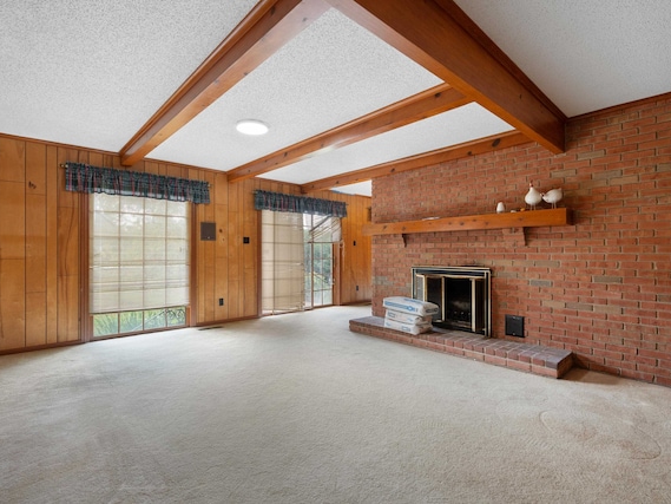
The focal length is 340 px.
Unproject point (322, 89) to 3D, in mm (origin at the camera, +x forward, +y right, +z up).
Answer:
(2664, -106, 1283)

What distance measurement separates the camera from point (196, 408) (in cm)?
238

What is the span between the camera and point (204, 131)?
3.56m

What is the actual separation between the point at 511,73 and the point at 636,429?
250 centimetres

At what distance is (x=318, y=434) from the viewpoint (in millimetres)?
2073

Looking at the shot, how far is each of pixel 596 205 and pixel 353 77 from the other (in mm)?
2626

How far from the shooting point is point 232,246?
5395 millimetres

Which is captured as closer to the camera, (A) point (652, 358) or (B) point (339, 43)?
(B) point (339, 43)

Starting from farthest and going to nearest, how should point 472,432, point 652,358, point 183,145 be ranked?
point 183,145 → point 652,358 → point 472,432

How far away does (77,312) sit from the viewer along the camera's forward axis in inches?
157

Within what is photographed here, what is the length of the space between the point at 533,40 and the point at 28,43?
10.4ft

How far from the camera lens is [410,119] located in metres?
2.95

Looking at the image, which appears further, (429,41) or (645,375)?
(645,375)

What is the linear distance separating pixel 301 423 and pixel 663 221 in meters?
3.39

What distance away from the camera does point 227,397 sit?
259 cm

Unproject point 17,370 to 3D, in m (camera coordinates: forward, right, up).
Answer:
(3.09, -3.03, -1.12)

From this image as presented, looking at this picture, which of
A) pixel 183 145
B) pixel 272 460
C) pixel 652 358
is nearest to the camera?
pixel 272 460

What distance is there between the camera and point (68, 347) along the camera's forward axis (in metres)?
3.85

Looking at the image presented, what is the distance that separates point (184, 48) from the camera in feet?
7.03

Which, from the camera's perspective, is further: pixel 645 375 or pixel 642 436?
pixel 645 375

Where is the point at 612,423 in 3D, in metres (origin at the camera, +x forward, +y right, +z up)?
(2.29, 1.80, -1.12)

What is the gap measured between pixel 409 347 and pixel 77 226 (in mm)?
4275

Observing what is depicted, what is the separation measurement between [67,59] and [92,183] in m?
2.23
